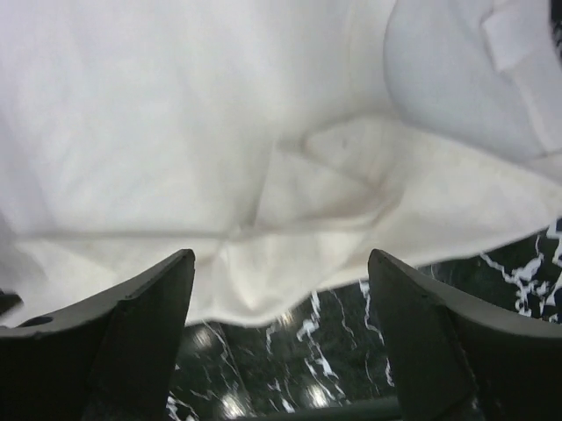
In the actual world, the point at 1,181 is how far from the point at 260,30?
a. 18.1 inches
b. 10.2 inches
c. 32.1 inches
b
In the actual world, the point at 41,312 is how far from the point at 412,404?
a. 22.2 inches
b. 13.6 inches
b
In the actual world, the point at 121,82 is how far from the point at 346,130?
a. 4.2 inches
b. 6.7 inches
b
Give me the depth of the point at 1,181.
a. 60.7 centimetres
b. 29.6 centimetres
b
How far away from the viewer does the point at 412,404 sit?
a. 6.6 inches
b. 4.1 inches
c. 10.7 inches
b
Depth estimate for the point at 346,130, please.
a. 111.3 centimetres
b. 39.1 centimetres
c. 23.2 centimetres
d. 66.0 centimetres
c
